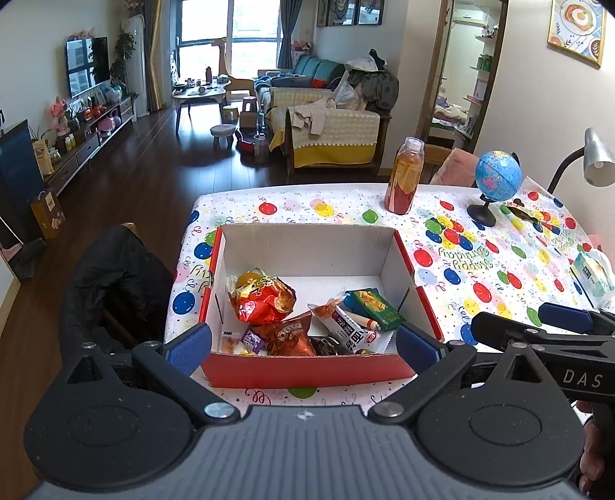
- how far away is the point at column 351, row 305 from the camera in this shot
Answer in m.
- 0.41 m
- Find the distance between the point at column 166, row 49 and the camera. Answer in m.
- 3.37 m
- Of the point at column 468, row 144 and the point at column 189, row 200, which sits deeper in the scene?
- The point at column 468, row 144
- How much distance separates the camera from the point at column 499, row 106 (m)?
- 1.05 m
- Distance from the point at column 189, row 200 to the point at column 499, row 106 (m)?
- 2.08 m
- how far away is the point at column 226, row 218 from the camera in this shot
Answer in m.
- 0.61 m
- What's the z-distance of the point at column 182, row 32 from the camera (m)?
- 3.38 m
